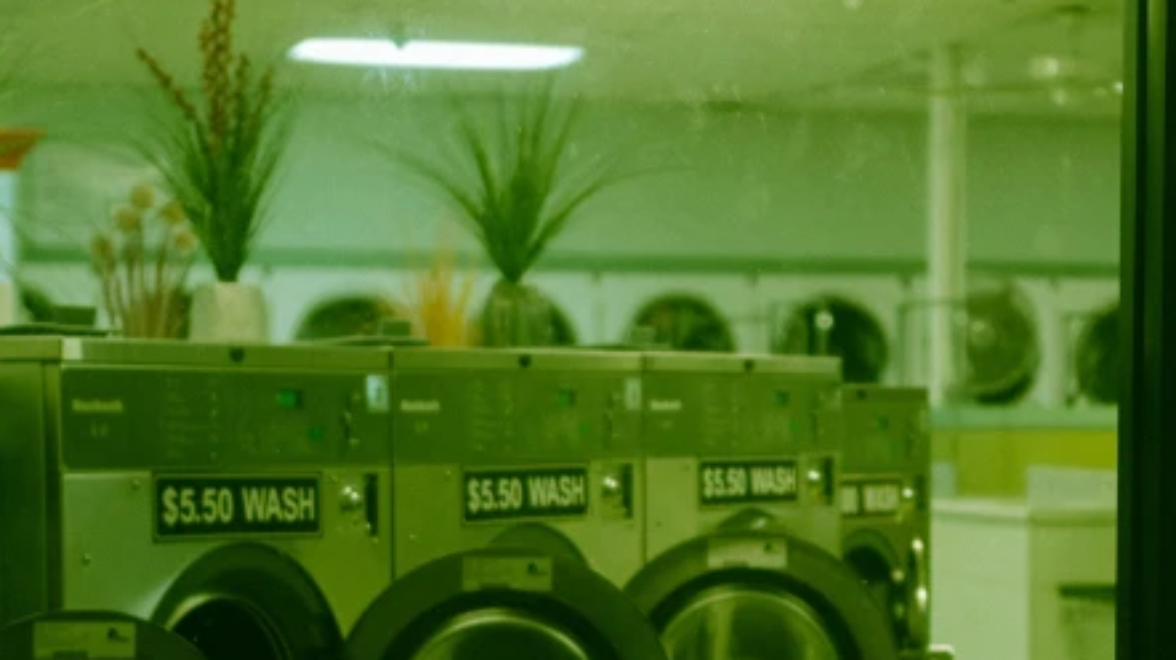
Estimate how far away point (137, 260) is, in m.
4.14
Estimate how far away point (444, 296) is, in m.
4.61
